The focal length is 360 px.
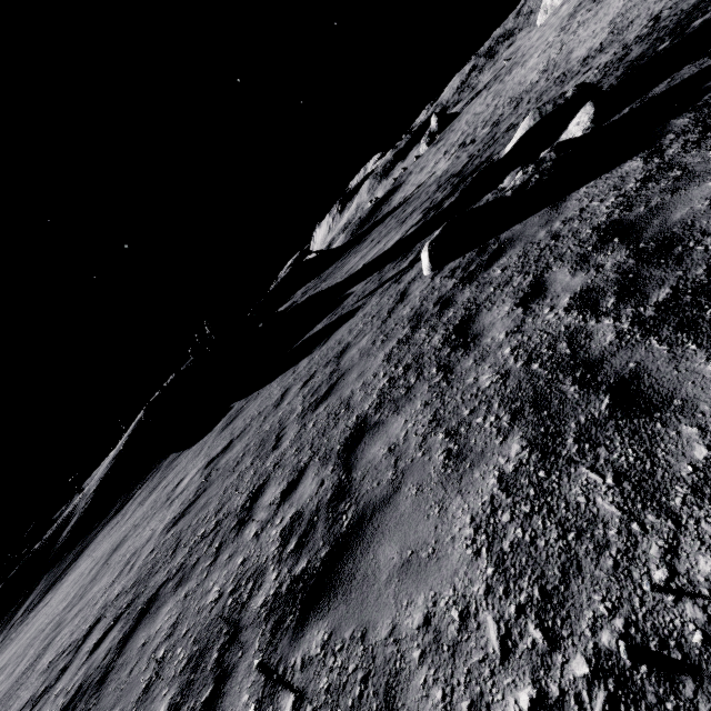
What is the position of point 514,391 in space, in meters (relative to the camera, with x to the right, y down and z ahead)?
(1.50, 0.34, 3.35)

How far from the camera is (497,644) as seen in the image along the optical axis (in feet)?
6.28

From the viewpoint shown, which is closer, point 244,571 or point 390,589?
point 390,589

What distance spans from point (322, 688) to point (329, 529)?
4.48 ft

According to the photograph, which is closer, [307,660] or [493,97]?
[307,660]

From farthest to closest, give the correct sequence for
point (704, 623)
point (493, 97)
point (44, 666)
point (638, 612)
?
point (493, 97), point (44, 666), point (638, 612), point (704, 623)

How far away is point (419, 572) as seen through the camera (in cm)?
258

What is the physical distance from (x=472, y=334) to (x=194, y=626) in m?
4.87

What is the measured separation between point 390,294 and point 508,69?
88779 mm

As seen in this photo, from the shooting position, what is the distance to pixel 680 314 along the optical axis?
274cm

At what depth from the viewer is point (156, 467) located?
49.4 ft

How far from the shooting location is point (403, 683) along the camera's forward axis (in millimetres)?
2090

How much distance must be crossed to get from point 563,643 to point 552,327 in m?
2.81

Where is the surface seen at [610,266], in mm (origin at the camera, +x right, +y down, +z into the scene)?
(2758, -967, 3846)

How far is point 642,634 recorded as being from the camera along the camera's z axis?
1568 mm

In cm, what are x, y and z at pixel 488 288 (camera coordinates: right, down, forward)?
(211, -107, 564)

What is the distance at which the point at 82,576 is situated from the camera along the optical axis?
10.3 m

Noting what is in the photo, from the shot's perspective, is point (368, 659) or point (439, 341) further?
point (439, 341)

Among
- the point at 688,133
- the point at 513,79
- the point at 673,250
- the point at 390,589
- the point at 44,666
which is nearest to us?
the point at 390,589

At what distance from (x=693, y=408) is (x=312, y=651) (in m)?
3.11

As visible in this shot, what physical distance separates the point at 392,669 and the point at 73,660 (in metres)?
6.80

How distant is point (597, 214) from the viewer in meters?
5.02

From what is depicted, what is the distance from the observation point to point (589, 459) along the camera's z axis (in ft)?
7.70
